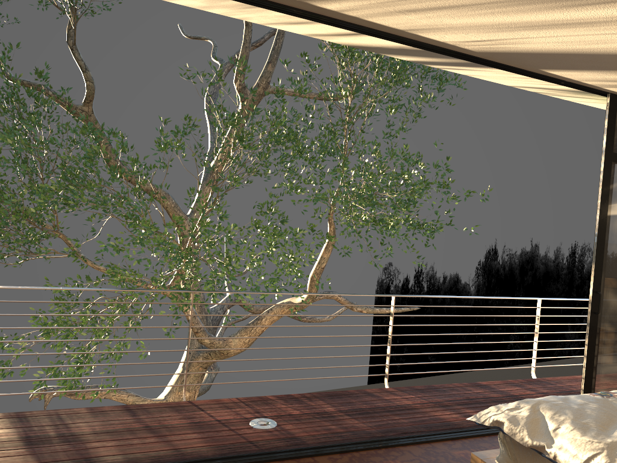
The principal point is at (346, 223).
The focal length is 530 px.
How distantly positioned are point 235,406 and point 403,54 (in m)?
2.76

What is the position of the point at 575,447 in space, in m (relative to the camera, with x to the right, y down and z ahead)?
(0.94, 0.92, 2.19)

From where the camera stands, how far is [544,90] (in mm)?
4450

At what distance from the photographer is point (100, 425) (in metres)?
3.19

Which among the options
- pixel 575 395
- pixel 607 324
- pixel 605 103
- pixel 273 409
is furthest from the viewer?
pixel 605 103

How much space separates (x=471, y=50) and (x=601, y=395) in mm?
2083

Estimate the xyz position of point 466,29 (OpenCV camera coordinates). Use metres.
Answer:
(0.63, -1.01, 2.78)

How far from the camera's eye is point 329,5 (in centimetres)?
273

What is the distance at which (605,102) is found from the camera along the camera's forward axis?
4510mm

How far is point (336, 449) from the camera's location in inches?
124

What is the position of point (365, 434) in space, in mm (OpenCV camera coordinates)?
(125, 1350, 3412)

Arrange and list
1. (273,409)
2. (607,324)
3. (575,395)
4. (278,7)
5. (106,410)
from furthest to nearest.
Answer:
(607,324) > (273,409) > (106,410) > (278,7) > (575,395)

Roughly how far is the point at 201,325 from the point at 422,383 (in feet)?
73.8

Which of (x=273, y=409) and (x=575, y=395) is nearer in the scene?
(x=575, y=395)

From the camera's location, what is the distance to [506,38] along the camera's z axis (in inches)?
111

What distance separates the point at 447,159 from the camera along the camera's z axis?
7556mm

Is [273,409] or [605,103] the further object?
[605,103]

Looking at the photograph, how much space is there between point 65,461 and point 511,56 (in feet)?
11.0

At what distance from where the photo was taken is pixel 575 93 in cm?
427

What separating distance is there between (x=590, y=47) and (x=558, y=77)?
972 millimetres

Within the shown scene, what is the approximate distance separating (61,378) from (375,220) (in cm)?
439

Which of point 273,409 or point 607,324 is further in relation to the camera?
point 607,324

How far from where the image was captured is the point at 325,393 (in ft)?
13.5
